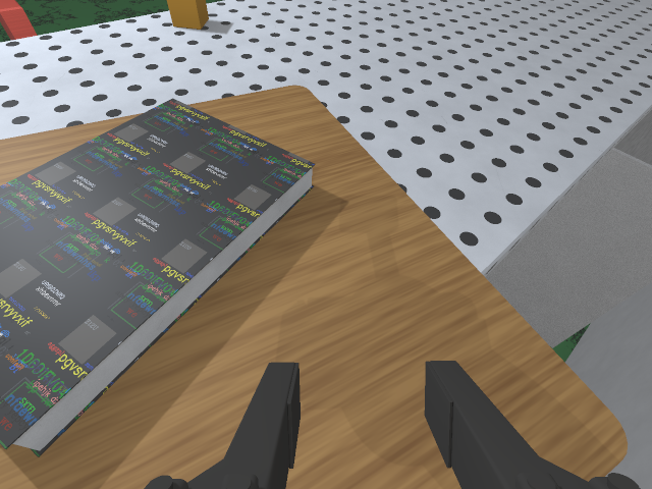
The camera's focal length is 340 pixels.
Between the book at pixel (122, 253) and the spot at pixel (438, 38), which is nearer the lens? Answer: Of the spot at pixel (438, 38) and the book at pixel (122, 253), the shallower in depth is the book at pixel (122, 253).
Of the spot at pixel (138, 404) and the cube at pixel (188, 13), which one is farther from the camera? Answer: Of the cube at pixel (188, 13) and the spot at pixel (138, 404), the one with the larger depth is the cube at pixel (188, 13).
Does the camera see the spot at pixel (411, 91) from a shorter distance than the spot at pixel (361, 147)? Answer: No
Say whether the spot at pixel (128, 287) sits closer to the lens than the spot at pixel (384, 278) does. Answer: Yes
